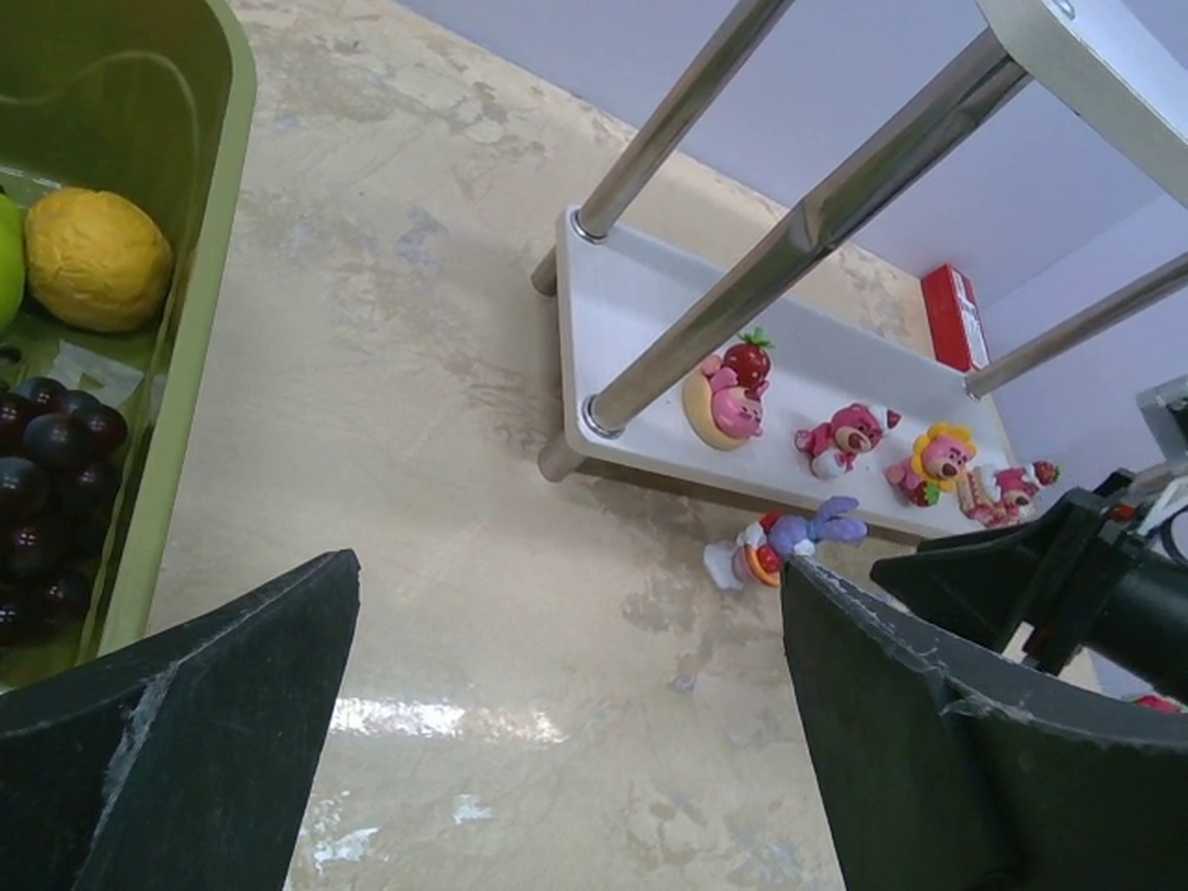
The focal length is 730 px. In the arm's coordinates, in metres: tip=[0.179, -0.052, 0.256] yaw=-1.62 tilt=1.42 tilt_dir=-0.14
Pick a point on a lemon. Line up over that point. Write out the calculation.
Lemon: pixel (97, 251)
Going straight down, the gripper lands at: (301, 753)
Error right in the picture: about -0.136 m
Error up in the picture: about 0.175 m
Picture right, in the arm's axes = (cos(yaw), sin(yaw)) = (cos(-1.62), sin(-1.62)) = (-0.049, -0.999)
Picture up, in the arm's axes = (-sin(yaw), cos(yaw)) = (0.999, -0.049)
Move = error right * picture right + error up * picture up = -0.136 * (-0.049, -0.999) + 0.175 * (0.999, -0.049) = (0.181, 0.127) m
Target = tip + move = (0.179, -0.052) + (0.181, 0.127) = (0.360, 0.075) m
Length of the move = sqrt(0.181^2 + 0.127^2) = 0.221 m
Lined up already (within 0.02 m)? 0.221 >= 0.02, so no
